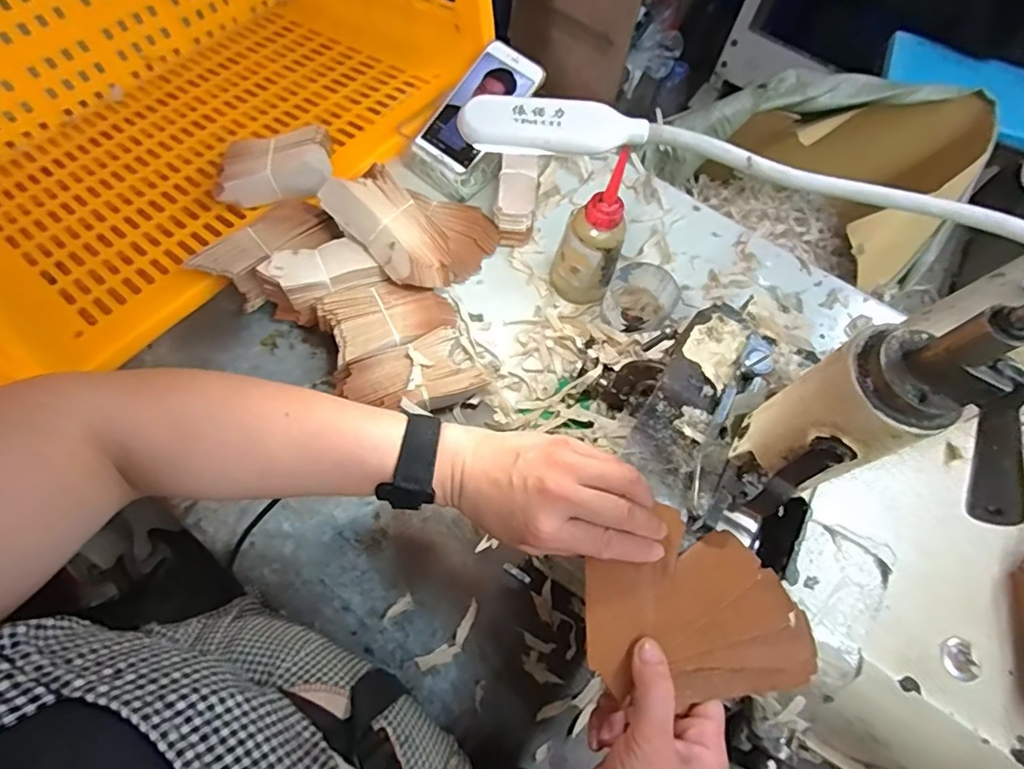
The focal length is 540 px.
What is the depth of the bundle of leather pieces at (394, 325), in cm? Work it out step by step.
Opposite edges: (337, 359), (455, 310)
Actual size across the line of sight ≈ 12.4 cm
Size in pixels = √((455 - 337)² + (359 - 310)²) = 128 px
Distance = focal length × actual size / size in pixels = 540 × 12.4 / 128 = 52.3 cm
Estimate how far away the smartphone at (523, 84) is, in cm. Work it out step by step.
Opposite edges: (524, 56), (439, 162)
Actual size across the line of sight ≈ 15.1 cm
Size in pixels = √((524 - 439)² + (162 - 56)²) = 136 px
Distance = focal length × actual size / size in pixels = 540 × 15.1 / 136 = 60.0 cm
